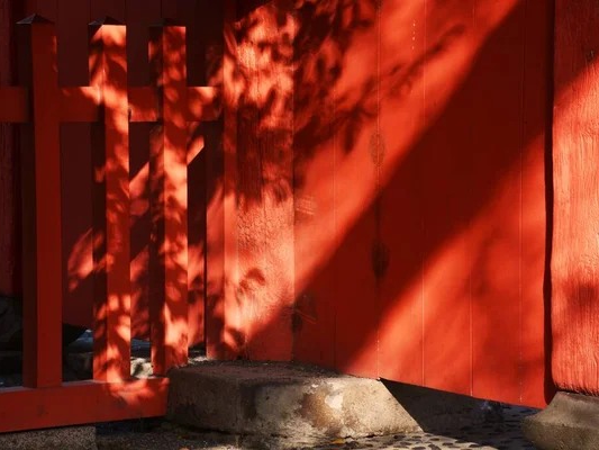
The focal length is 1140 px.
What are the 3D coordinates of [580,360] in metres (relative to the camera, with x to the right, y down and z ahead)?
(1.01, 0.49, 4.10)

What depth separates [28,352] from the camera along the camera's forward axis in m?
5.17

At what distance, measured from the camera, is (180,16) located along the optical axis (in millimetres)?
6327

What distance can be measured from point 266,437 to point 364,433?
46cm

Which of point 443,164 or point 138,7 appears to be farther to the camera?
point 138,7

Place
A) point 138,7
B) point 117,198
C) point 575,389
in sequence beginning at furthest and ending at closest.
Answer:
point 138,7 → point 117,198 → point 575,389

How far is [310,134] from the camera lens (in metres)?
5.59

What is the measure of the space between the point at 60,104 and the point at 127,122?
1.17ft

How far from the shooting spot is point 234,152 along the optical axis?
5.84 meters

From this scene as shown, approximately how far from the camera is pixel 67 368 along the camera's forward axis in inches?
261

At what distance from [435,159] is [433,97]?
0.26 meters

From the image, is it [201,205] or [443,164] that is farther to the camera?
[201,205]

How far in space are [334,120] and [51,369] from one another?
1742mm

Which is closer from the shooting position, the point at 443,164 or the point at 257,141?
the point at 443,164

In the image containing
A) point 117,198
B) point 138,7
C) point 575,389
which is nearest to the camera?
point 575,389

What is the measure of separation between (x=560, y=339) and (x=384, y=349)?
1160mm

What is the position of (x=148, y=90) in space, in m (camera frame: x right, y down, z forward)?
(-0.73, -0.65, 5.51)

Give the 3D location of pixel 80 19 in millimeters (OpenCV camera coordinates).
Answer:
(-1401, -1311, 7314)

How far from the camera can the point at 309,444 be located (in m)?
5.14

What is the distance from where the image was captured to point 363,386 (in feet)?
17.2

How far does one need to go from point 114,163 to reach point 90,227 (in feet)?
5.80

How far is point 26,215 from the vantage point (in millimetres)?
5197

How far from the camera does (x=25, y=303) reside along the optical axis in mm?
5217
